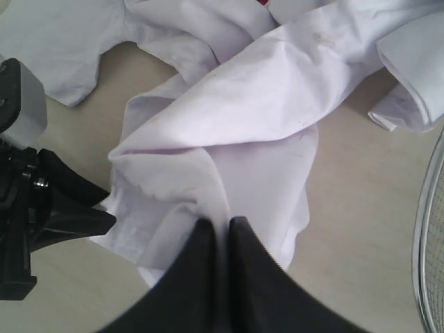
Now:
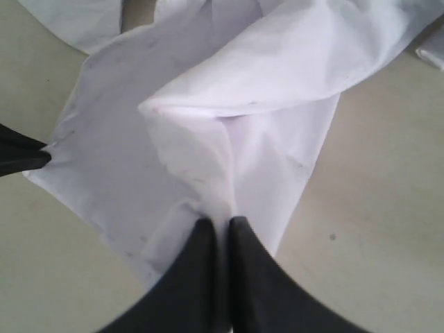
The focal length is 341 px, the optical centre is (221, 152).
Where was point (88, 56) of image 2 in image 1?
[62, 106]
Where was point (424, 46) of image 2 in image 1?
[375, 110]
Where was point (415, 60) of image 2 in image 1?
[368, 121]
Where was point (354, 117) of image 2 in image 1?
[316, 172]
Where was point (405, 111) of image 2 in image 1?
[360, 167]
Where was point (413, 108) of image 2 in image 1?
[368, 165]
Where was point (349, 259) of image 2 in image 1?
hidden
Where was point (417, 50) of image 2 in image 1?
[369, 113]
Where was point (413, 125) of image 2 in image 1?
[368, 180]
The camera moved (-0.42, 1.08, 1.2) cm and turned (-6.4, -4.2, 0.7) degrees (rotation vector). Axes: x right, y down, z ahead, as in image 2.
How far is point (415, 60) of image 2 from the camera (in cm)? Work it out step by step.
Match in image 1: (368, 121)
Lens distortion: small
With the camera's turn undone = (368, 121) rotated by (6.4, 4.2, -0.7) degrees = (401, 78)
Shift in y = 78 - 60 = 18 px
Pixels from centre = 78 - 152 = -74 px
Depth = (focal length · move down - pixels from centre · move ahead) / shift = (341 · 1.08 - (-74) · 1.2) / 18 = (368.28 - (-88.8)) / 18 = 457.08 / 18 = 25.4 cm
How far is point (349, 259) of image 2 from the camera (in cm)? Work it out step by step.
Match in image 1: hidden, so can't triangulate
Estimated depth ≈ 26.6 cm
